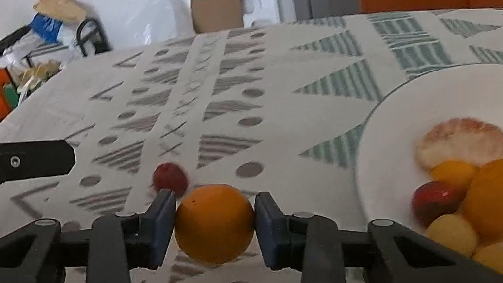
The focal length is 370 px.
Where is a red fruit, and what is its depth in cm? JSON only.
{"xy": [170, 177], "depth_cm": 23.1}
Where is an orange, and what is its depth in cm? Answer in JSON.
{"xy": [216, 224], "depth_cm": 11.4}
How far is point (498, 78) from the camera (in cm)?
19.6
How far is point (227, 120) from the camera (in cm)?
31.8
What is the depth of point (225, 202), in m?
0.12
